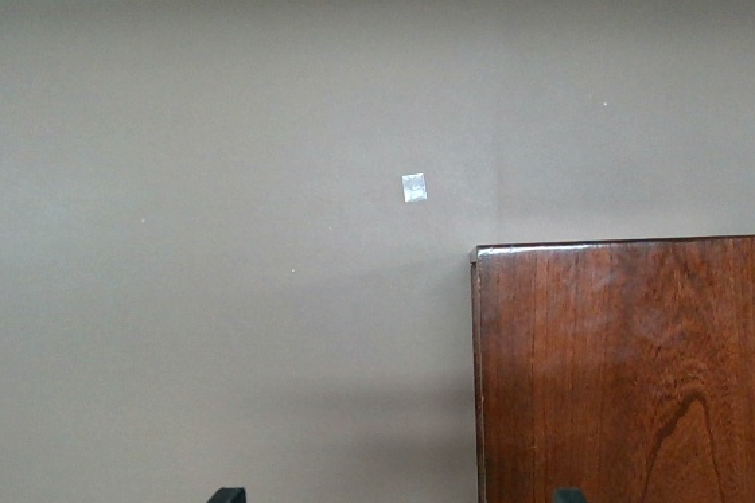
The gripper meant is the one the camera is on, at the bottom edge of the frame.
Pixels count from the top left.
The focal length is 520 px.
1. How far to go forward till I'm level with the box lid? A rough figure will do.
It's 22 cm.
2. Is the box lid right of the gripper or left of it?
Right for the box lid.
